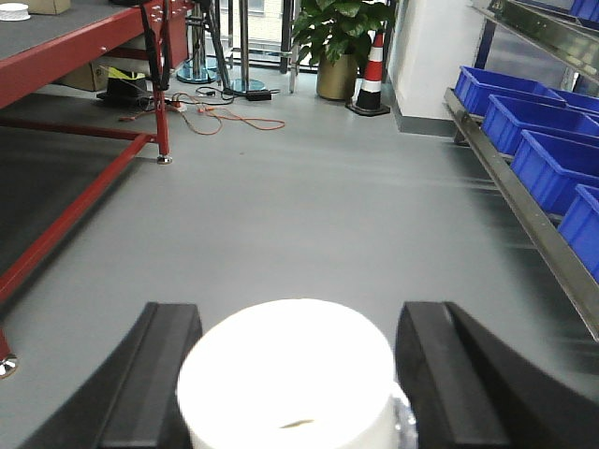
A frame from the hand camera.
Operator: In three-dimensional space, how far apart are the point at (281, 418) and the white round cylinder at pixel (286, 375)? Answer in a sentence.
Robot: Measured point to point, the point at (281, 418) and the white round cylinder at pixel (286, 375) are 0.01 m apart.
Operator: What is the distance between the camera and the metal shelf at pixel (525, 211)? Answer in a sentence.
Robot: The distance between the lens and the metal shelf at pixel (525, 211) is 1.65 m.
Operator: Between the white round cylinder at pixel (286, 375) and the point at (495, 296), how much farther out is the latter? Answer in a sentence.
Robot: In this image, the point at (495, 296) is behind the white round cylinder at pixel (286, 375) by roughly 1.64 m.
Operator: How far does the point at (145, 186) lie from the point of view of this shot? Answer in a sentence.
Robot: The image puts the point at (145, 186) at a depth of 2.20 m.
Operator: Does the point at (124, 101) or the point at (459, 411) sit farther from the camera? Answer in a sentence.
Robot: As for the point at (124, 101) and the point at (459, 411), the farther away is the point at (124, 101).
